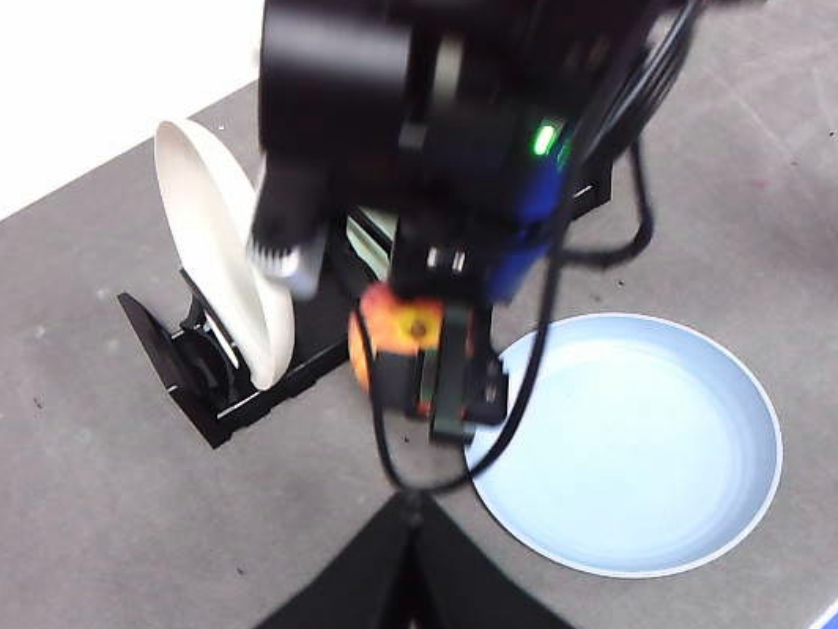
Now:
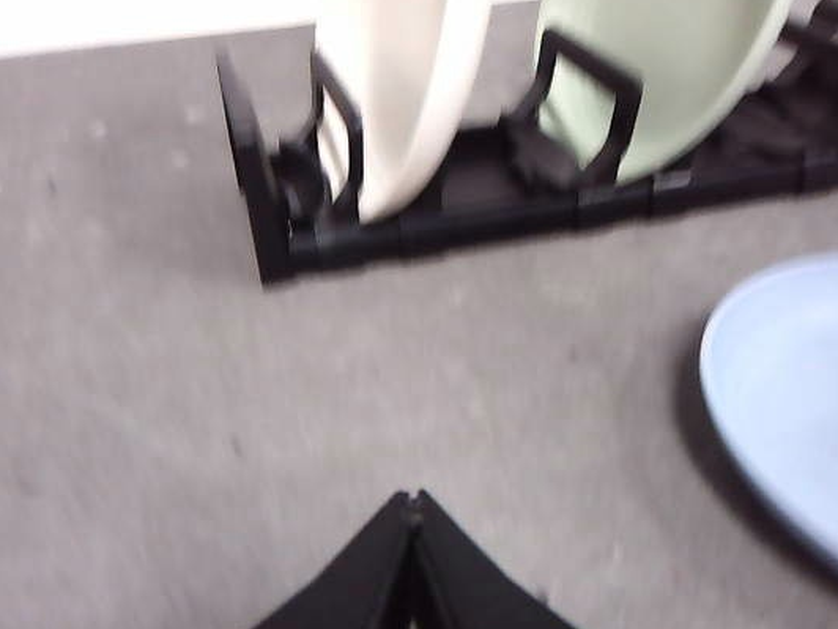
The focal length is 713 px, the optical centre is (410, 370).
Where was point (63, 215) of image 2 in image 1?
[57, 425]
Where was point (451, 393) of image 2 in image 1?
[344, 491]
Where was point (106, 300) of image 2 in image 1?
[120, 489]
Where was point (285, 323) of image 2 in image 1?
[236, 471]
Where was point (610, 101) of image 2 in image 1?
[390, 226]
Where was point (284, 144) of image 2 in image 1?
[183, 324]
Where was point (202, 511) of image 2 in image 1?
[236, 614]
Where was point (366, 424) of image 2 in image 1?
[303, 530]
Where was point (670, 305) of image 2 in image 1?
hidden
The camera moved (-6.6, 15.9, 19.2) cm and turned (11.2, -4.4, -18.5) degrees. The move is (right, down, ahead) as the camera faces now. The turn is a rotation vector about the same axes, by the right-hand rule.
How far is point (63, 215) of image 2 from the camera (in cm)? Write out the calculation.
Same point in image 1: (57, 425)
Lens distortion: small
Without the rotation = (57, 425) rotated by (-11.2, 4.4, 18.5) degrees = (95, 456)
Parallax in y = 456 − 215 = 241 px
Pixels from centre = 456 − 370 = 86 px
Depth = (focal length × move down − pixels from centre × move ahead) / parallax = (713 × 15.9 − 86 × 19.2) / 241 = (11336.7 − 1651.2) / 241 = 9685.5 / 241 = 40.2 cm
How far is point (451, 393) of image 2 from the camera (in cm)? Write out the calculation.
Same point in image 1: (344, 491)
Lens distortion: small
Without the rotation = (344, 491) rotated by (-11.2, 4.4, 18.5) degrees = (337, 617)
Parallax in y = 617 − 393 = 224 px
Pixels from centre = 617 − 370 = 247 px
Depth = (focal length × move down − pixels from centre × move ahead) / parallax = (713 × 15.9 − 247 × 19.2) / 224 = (11336.7 − 4742.4) / 224 = 6594.3 / 224 = 29.4 cm
